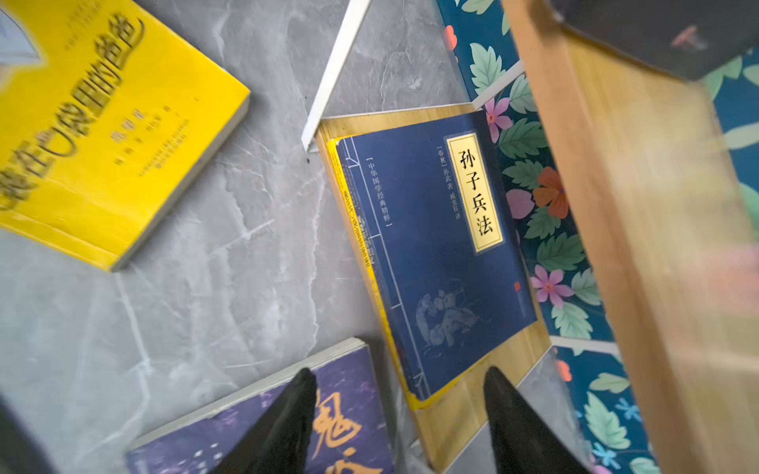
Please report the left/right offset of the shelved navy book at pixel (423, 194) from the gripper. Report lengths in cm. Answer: 2.3 centimetres to the right.
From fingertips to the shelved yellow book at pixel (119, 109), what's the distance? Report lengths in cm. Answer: Around 22.4 centimetres to the shelved yellow book at pixel (119, 109).
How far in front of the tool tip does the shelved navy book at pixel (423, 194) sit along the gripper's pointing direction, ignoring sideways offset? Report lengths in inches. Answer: Estimated 5.3 inches.
